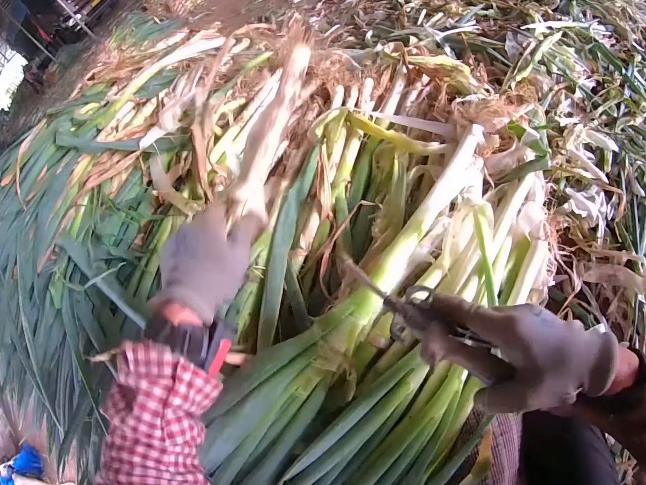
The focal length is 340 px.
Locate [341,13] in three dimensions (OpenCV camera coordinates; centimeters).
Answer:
(8.9, -112.0, 137.6)

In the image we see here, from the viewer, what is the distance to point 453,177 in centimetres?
43.8

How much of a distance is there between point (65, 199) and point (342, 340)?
54.0 cm

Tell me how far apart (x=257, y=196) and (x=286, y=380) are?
19.8 centimetres

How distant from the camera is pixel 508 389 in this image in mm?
210

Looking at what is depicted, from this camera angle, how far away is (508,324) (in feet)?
0.743

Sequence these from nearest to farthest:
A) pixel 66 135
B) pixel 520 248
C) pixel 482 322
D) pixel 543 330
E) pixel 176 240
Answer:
pixel 543 330
pixel 482 322
pixel 176 240
pixel 520 248
pixel 66 135

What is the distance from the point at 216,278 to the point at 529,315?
26.9cm

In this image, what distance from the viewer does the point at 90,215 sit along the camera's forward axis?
0.465 meters

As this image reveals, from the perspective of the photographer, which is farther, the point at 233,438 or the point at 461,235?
the point at 461,235

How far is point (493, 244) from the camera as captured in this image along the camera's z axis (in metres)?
0.384

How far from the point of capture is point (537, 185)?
1.443ft

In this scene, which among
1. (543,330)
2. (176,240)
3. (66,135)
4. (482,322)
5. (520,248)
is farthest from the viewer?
(66,135)

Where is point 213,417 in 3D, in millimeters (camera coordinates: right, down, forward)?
(-119, 191, 318)

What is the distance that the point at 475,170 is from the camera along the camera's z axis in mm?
463

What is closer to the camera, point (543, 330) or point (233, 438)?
point (543, 330)

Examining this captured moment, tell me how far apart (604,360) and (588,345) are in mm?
20

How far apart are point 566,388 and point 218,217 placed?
34.4 centimetres

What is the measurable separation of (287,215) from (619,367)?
45.7 centimetres

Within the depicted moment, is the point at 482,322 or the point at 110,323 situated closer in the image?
the point at 482,322

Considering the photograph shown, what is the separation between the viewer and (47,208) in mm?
462

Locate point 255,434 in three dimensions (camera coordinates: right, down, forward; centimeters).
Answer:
(-7.4, 21.0, 32.1)

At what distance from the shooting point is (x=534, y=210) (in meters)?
0.395
